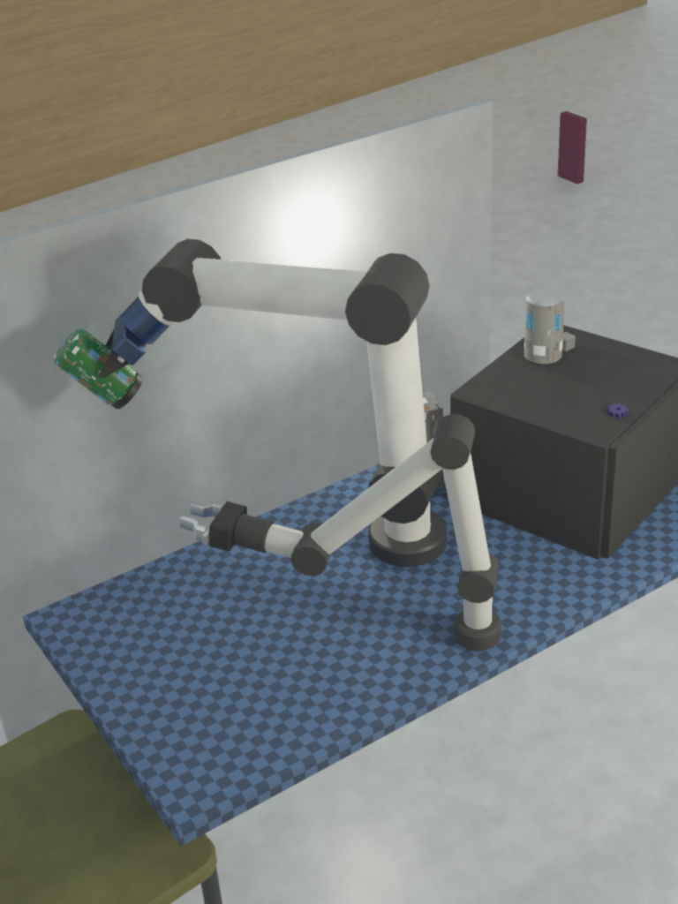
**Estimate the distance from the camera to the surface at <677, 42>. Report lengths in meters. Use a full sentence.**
From the viewpoint of this photo, the surface at <677, 42> is 6.67 m away.

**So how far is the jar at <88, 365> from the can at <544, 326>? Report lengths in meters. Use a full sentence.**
As the crow flies, the jar at <88, 365> to the can at <544, 326> is 0.78 m.

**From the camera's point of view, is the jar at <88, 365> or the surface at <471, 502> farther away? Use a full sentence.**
Of the surface at <471, 502> and the jar at <88, 365>, the camera is farther from the jar at <88, 365>.

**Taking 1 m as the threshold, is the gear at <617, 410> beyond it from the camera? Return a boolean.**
true

